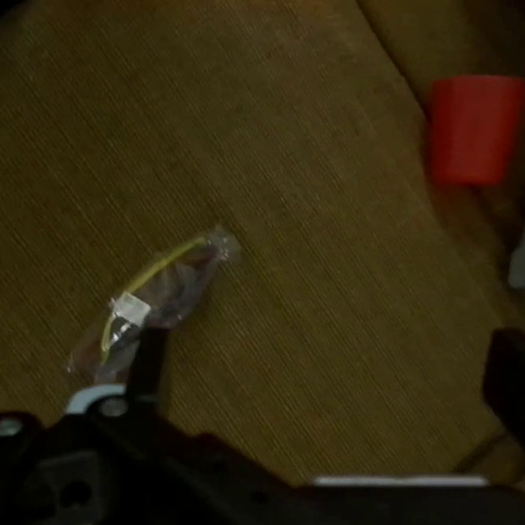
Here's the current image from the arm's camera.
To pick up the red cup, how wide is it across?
Approximately 75mm
